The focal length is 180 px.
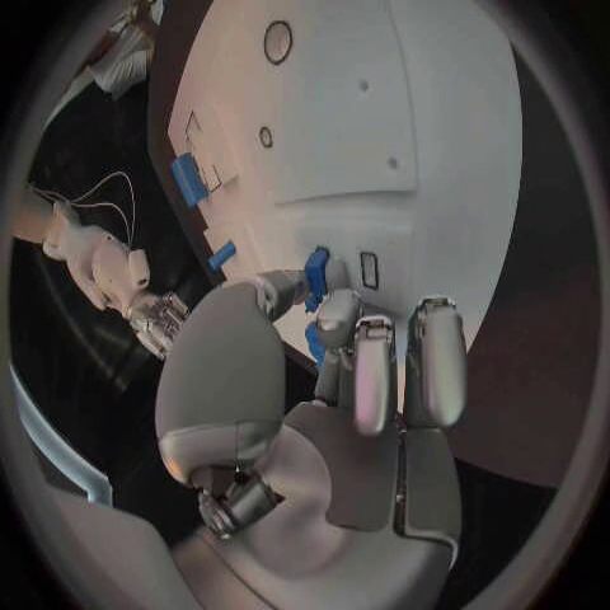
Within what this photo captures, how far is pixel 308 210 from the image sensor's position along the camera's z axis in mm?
118

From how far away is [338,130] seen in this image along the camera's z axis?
7.0cm

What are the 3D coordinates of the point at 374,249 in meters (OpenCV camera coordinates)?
(0.041, -0.027, 0.099)

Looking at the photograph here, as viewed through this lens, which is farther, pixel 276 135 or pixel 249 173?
pixel 249 173

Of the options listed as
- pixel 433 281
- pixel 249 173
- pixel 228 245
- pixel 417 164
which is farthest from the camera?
pixel 228 245

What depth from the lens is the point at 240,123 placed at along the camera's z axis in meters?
0.101

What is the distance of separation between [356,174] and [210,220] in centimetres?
24.5

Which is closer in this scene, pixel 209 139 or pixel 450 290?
pixel 450 290

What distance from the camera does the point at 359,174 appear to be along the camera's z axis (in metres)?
0.078

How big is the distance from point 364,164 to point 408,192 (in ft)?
0.084

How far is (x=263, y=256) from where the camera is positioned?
190 millimetres

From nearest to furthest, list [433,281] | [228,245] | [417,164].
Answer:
1. [417,164]
2. [433,281]
3. [228,245]

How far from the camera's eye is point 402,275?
0.317 feet

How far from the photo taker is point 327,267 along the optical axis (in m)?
0.118

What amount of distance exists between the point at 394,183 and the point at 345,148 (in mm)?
29

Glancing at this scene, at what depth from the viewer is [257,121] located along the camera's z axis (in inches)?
3.61

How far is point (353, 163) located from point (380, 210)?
2.6cm

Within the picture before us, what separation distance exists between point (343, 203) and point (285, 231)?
6.2 centimetres

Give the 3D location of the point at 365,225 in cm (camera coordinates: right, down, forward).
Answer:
(3.4, -3.8, 9.5)

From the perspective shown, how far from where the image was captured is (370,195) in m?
0.086

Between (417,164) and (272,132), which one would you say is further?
(272,132)

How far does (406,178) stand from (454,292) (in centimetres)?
6.1

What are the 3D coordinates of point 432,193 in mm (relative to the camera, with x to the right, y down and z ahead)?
(61, -44, 65)
